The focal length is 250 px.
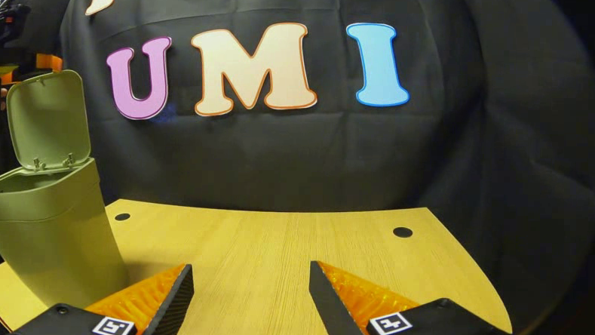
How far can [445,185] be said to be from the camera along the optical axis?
733 mm

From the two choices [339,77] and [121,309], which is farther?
[339,77]

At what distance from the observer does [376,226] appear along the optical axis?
652 millimetres

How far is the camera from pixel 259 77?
64.9cm

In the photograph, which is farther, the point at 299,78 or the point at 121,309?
the point at 299,78

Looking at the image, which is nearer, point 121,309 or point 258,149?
point 121,309

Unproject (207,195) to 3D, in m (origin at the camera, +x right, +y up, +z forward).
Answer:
(-0.281, -0.098, 0.747)

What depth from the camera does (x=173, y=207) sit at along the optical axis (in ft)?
2.424

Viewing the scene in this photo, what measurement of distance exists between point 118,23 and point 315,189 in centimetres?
97.6

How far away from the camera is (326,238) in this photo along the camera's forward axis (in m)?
0.598

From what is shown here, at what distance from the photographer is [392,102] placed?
0.658m

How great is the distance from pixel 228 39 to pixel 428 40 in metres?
0.623

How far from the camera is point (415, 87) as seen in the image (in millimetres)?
645

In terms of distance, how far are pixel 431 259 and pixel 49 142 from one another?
32.49 inches

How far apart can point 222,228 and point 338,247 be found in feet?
1.029

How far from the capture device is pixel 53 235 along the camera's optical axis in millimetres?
175

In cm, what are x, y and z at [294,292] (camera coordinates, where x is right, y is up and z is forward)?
(0.5, -25.6, 40.2)
